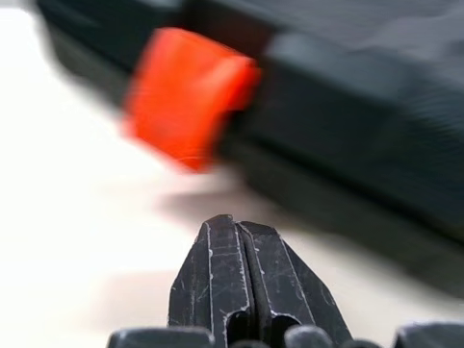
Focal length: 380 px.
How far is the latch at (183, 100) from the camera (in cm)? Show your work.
Physical span ≈ 3.7 cm
Edge pixels: (159, 151), (214, 40)
Span in the image = √((214 − 159)² + (151 − 40)²) = 124 px
Distance = focal length × physical span / span in the image = 380 × 3.7 / 124 = 11.3 cm
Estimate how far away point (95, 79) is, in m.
0.181
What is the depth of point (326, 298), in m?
0.066
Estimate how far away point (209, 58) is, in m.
0.112
